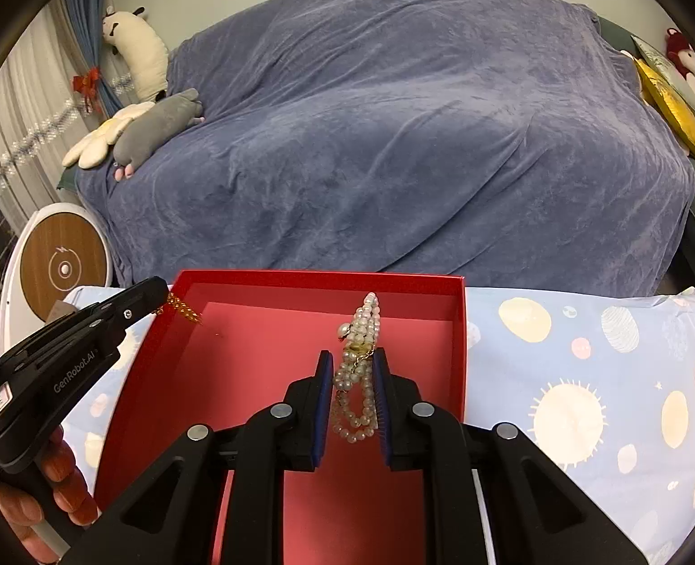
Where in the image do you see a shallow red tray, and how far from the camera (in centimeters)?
(315, 277), 19.0 centimeters

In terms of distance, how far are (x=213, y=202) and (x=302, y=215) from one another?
26.9cm

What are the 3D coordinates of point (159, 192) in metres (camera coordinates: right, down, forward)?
(-0.585, -0.281, 0.686)

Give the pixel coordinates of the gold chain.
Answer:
(184, 310)

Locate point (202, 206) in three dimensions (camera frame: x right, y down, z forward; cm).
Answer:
(-41.4, -21.6, 69.2)

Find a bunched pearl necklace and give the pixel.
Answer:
(367, 316)

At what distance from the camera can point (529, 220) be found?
0.508m

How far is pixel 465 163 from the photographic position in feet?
1.605

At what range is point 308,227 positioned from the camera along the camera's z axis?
665 millimetres

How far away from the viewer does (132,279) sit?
963 mm

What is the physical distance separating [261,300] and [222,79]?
47.80 inches

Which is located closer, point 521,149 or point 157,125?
point 521,149

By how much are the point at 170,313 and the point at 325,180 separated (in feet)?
1.517

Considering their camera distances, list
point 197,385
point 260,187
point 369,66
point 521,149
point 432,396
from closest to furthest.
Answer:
point 432,396 < point 197,385 < point 521,149 < point 260,187 < point 369,66

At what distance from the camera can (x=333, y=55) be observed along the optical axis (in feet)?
2.210

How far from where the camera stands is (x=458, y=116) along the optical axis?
18.41 inches

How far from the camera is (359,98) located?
582 millimetres

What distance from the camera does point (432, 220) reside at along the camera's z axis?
57.1cm

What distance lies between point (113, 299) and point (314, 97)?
2.606ft

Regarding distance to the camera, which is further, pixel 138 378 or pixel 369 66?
pixel 369 66
